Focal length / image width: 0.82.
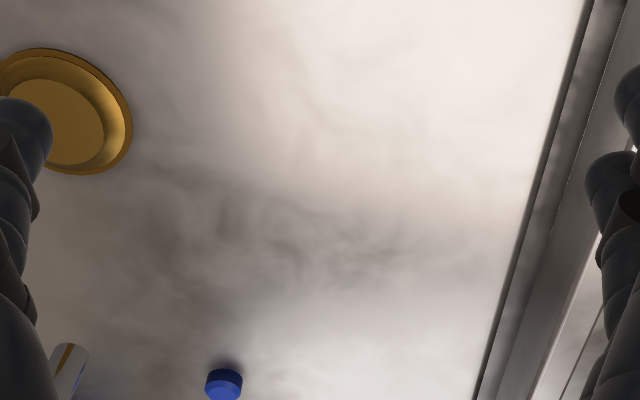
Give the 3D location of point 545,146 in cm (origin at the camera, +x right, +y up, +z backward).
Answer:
(13.8, 3.3, -32.1)

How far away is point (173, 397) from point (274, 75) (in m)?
0.34

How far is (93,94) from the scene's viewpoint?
301 mm

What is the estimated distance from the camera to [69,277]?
400 mm

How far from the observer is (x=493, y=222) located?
356 millimetres

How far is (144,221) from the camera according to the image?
365 mm

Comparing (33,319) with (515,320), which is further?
(515,320)

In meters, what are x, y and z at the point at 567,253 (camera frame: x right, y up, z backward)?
(0.158, -0.034, -0.336)

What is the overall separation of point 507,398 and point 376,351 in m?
0.12

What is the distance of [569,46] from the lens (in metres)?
0.28

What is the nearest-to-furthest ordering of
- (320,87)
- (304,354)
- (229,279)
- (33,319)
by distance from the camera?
(33,319)
(320,87)
(229,279)
(304,354)

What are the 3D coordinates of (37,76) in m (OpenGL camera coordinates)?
(-0.158, 0.069, -0.293)

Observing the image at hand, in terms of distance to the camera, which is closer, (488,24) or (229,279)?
(488,24)

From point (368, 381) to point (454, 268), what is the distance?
0.15 m

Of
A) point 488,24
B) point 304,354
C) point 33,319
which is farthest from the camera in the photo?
point 304,354

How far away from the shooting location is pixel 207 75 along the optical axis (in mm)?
300

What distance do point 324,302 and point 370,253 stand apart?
0.06 metres

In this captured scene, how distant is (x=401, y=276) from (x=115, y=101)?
22.8 cm

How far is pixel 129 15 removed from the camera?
28.2cm

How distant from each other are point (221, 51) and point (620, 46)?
0.21m

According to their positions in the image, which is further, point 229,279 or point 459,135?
point 229,279

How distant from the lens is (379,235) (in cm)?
36.6

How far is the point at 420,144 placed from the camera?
0.32 meters
